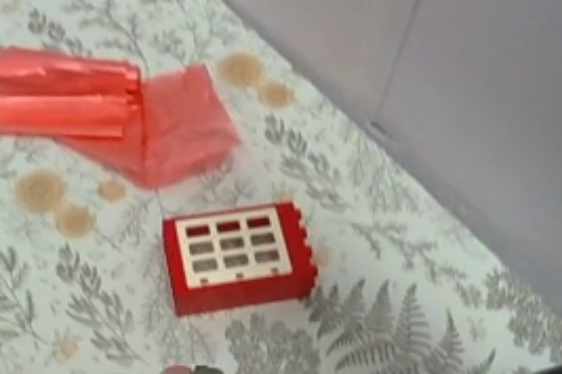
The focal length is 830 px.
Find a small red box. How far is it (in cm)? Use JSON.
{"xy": [234, 259], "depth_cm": 57.4}
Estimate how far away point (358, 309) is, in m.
0.592
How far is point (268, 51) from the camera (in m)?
0.718
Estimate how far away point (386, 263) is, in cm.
61.2
